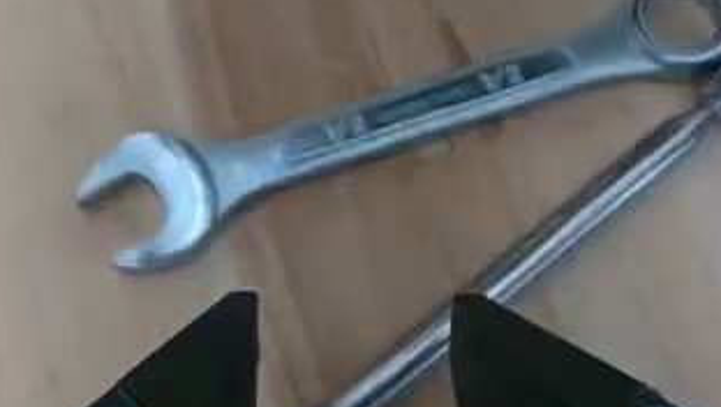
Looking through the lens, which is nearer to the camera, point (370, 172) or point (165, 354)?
point (165, 354)

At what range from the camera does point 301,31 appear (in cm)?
15.3

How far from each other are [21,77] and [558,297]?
0.11m

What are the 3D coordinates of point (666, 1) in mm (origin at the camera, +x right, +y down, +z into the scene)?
(62, -42, 158)

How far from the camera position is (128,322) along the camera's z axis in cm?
13.4

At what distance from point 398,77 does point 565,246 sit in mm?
46

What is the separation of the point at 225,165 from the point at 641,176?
0.08 m

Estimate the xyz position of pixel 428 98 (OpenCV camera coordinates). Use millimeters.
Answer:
(13, -21, 147)

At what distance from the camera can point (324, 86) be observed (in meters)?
0.15

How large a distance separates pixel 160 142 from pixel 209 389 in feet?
0.26

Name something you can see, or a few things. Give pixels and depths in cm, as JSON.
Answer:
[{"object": "combination wrench", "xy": [405, 123], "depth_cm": 14.6}, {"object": "long steel rod", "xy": [516, 264], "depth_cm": 13.9}]

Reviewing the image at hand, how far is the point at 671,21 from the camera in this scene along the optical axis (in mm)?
157

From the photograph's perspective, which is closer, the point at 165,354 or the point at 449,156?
the point at 165,354

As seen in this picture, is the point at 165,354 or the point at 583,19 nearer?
the point at 165,354

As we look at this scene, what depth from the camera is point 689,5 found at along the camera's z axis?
0.16m

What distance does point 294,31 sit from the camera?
0.15m

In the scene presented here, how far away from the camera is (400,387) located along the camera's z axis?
132mm

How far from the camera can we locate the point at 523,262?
0.14 m
